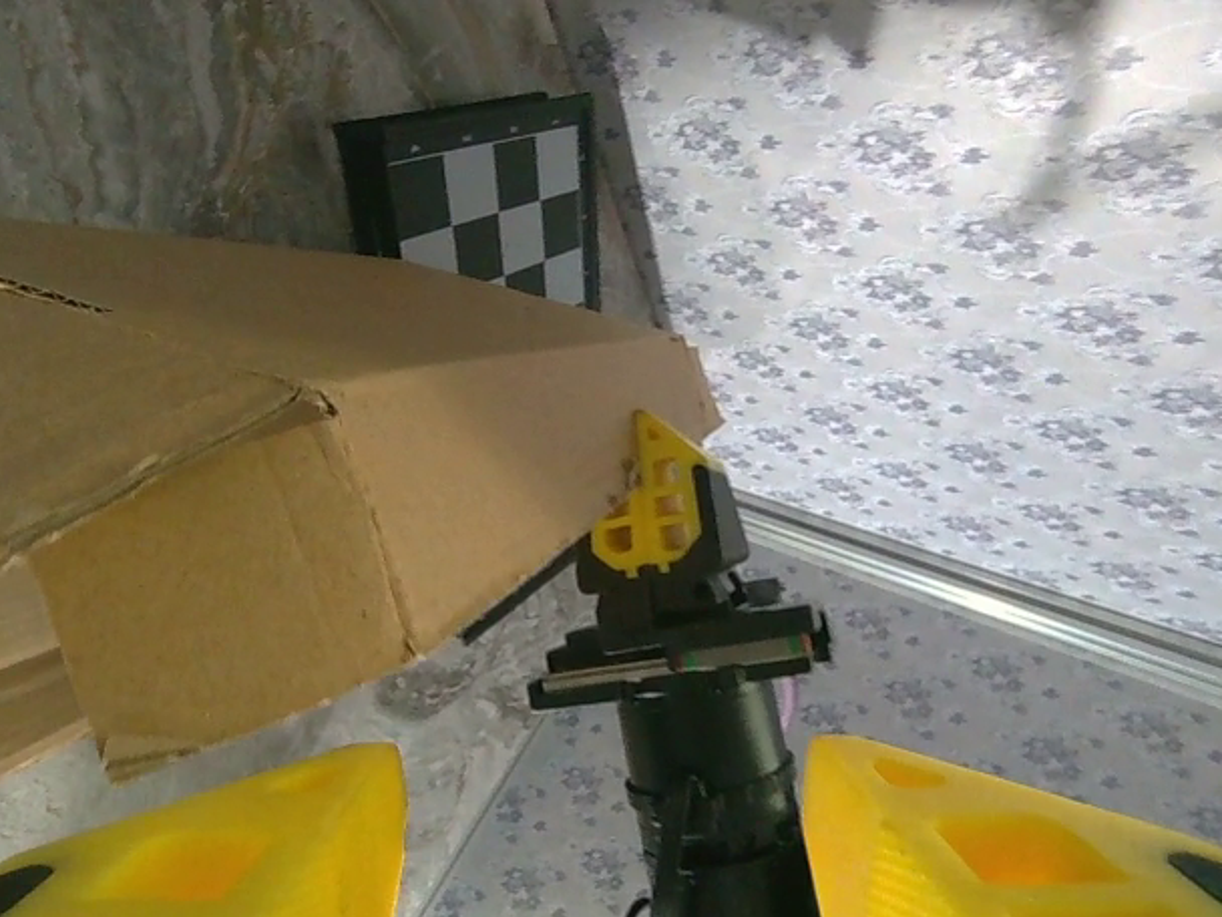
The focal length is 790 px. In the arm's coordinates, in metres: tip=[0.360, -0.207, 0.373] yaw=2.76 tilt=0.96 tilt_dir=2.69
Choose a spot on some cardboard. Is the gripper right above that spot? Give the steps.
Cardboard: at (268, 467)
Going straight down, the gripper lands at: (301, 611)
Gap right in the picture ≈ 0.006 m (measured in the arm's xy plane; from this camera angle, the point appears left of the landing spot)
Gap up in the picture ≈ 0.020 m
Picture right, in the arm's axes = (cos(yaw), sin(yaw)) = (cos(2.76), sin(2.76)) = (-0.928, 0.372)
Picture up, in the arm's axes = (-sin(yaw), cos(yaw)) = (-0.372, -0.928)
Move = gap right · picture right + gap up · picture up = 0.006 · (-0.928, 0.372) + 0.020 · (-0.372, -0.928) = (-0.013, -0.016) m
Goal = tip + move = (0.360, -0.207) + (-0.013, -0.016) = (0.347, -0.223) m
Length of the move = √((-0.013)² + (-0.016)²) = 0.021 m
Lined up (within 0.02 m)? 0.021 ≥ 0.02, so no
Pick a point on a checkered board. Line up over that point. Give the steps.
Checkered board: at (479, 190)
Going straight down, the gripper lands at: (301, 611)
Gap right in the picture ≈ 0.313 m
Gap up in the picture ≈ 0.003 m
Picture right, in the arm's axes = (cos(yaw), sin(yaw)) = (cos(2.76), sin(2.76)) = (-0.928, 0.372)
Picture up, in the arm's axes = (-sin(yaw), cos(yaw)) = (-0.372, -0.928)
Move = gap right · picture right + gap up · picture up = 0.313 · (-0.928, 0.372) + 0.003 · (-0.372, -0.928) = (-0.292, 0.114) m
Goal = tip + move = (0.360, -0.207) + (-0.292, 0.114) = (0.068, -0.093) m
Length of the move = √((-0.292)² + 0.114²) = 0.313 m
Lined up to begin with (within 0.02 m)? 0.313 ≥ 0.02, so no
